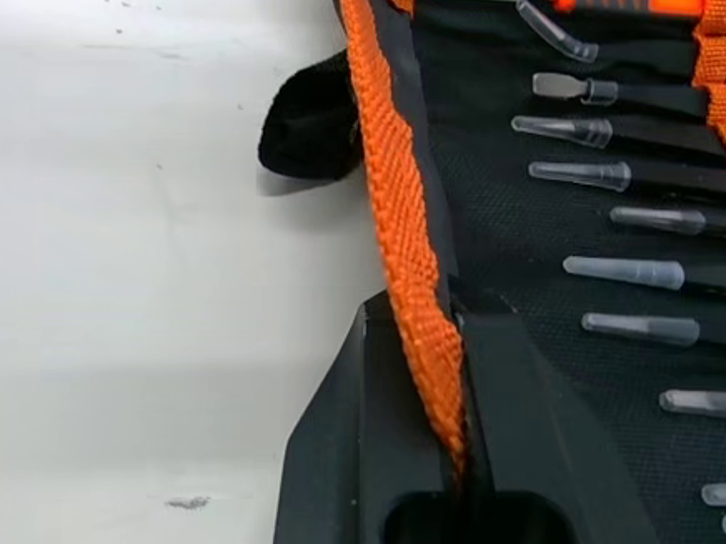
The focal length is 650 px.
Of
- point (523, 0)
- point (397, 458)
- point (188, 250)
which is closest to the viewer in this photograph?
point (397, 458)

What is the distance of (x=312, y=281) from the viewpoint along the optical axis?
130 millimetres

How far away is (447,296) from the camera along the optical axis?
0.079m

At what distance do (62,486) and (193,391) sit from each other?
25 mm

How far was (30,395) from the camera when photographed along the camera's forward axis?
109 mm

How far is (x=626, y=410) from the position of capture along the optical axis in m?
0.113

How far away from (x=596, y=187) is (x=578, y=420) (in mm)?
92

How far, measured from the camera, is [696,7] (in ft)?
0.531

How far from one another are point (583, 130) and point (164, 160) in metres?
0.095

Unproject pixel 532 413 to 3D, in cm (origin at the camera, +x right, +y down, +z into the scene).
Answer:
(1.7, 1.4, 6.5)

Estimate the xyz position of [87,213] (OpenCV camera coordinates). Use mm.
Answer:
(-55, -12, 130)

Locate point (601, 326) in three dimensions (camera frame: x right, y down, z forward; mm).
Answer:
(44, 10, 121)

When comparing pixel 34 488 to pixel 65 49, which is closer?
pixel 34 488

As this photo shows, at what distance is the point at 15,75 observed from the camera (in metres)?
0.148

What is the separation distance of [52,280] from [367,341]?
76 millimetres

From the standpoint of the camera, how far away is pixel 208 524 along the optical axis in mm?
103

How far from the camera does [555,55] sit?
0.162 m

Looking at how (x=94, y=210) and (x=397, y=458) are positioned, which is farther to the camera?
(x=94, y=210)

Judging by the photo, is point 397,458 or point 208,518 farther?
point 208,518

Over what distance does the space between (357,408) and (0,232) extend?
0.304 ft

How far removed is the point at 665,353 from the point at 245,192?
0.089m

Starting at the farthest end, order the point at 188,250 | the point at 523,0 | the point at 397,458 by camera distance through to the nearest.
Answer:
the point at 523,0 > the point at 188,250 > the point at 397,458

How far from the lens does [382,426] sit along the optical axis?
63 millimetres
